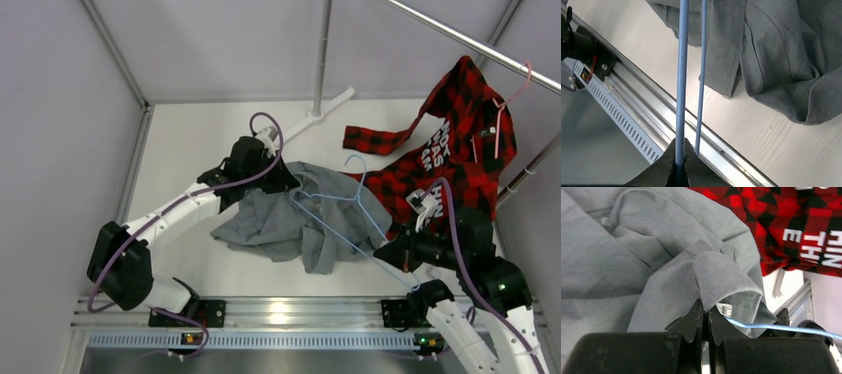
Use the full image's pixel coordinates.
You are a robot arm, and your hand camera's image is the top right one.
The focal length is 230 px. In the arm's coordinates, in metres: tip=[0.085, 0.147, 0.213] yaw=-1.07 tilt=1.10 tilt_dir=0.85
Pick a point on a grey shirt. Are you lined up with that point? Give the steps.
Grey shirt: at (772, 34)
Going straight down, the gripper lands at: (762, 139)
Offset right in the image ~ 0.037 m
Offset up in the image ~ 0.117 m
Image right, in the arm's axes = (cos(yaw), sin(yaw)) = (cos(-1.07), sin(-1.07)) = (0.480, -0.877)
Image up, in the arm's axes = (-sin(yaw), cos(yaw)) = (0.877, 0.480)
Move = offset right * image right + offset up * image up = 0.037 * (0.480, -0.877) + 0.117 * (0.877, 0.480) = (0.120, 0.024) m
Target = tip + move = (0.085, 0.147) + (0.120, 0.024) = (0.205, 0.171) m
Distance to move = sqrt(0.120**2 + 0.024**2) = 0.122 m
Lined up (within 0.02 m)? 0.122 >= 0.02, so no
